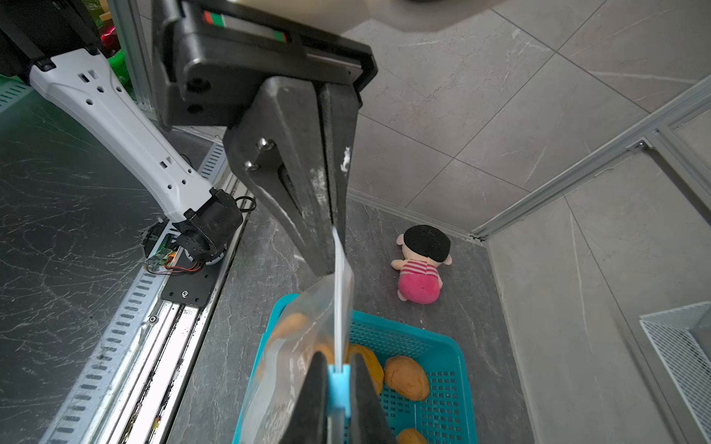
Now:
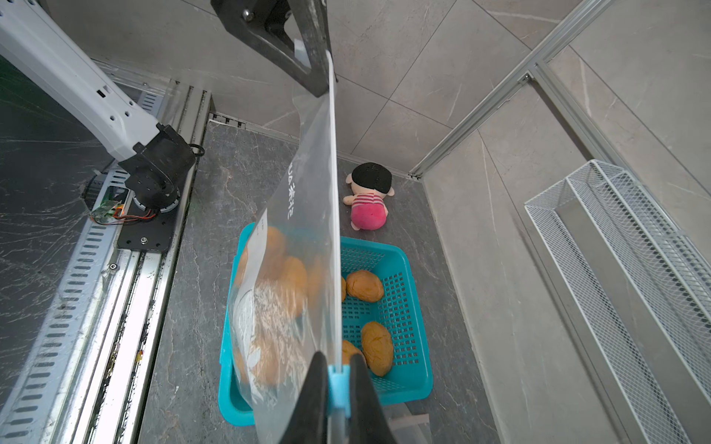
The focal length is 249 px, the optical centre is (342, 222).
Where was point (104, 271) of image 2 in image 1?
[144, 322]
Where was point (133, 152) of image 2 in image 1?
[184, 218]
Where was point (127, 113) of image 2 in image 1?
[184, 181]
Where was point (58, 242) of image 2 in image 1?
[113, 288]
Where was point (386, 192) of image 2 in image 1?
[441, 261]
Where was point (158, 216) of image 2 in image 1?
[202, 268]
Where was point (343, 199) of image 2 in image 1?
[391, 263]
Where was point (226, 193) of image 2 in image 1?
[270, 247]
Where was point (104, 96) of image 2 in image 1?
[166, 166]
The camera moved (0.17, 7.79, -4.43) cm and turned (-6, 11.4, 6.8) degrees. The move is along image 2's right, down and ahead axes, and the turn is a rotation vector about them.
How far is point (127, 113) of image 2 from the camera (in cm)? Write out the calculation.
Match in image 1: (184, 181)
Lens distortion: small, but non-square pixels can throw off triangulation
Depth ≈ 33.1 cm
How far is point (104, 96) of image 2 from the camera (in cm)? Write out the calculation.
Match in image 1: (166, 166)
Lens distortion: small, but non-square pixels can throw off triangulation
Depth ≈ 31.1 cm
